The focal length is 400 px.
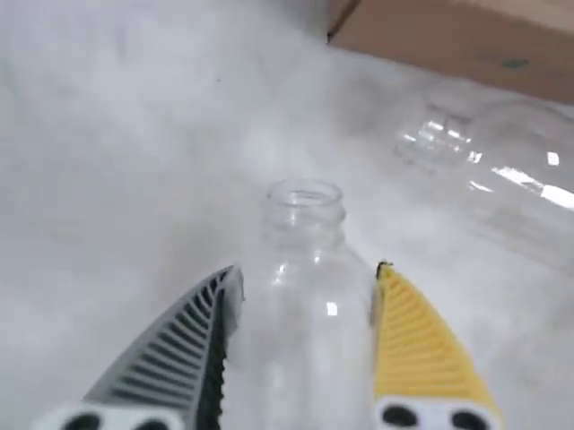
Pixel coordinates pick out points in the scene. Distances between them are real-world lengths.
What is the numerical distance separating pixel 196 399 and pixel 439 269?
0.105 m

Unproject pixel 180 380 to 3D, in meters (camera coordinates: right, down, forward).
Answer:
(-0.022, 0.034, 0.084)

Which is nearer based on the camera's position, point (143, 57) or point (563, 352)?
point (143, 57)

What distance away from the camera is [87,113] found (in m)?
0.134

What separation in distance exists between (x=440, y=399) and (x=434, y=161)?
9.1 centimetres

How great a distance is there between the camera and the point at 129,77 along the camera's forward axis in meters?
0.134

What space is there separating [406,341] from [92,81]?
12.4cm

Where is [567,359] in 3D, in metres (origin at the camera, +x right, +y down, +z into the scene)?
(0.113, 0.059, 0.164)

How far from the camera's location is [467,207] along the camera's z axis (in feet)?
0.495

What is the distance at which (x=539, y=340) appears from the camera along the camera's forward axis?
0.528 ft

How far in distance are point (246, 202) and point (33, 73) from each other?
80 mm

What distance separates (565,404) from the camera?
0.168 meters

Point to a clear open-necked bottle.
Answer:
(305,220)

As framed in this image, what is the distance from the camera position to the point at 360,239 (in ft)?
0.485

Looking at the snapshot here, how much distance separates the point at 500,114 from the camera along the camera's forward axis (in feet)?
0.486

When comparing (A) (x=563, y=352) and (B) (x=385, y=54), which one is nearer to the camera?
(B) (x=385, y=54)

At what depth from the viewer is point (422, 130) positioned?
14.5cm
